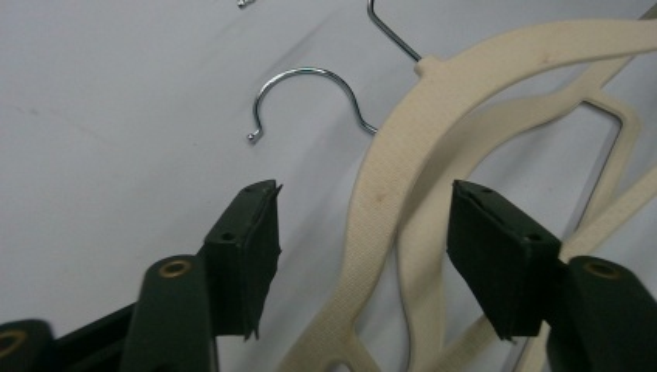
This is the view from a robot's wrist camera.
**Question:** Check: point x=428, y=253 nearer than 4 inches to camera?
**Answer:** nope

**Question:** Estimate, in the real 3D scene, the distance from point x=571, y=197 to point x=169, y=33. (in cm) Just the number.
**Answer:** 21.0

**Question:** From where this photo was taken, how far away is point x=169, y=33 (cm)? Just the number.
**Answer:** 17.8

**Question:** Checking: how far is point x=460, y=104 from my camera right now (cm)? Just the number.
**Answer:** 10.7

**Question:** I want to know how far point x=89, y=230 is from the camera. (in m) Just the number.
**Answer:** 0.135

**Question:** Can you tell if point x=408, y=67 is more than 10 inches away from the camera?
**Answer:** nope

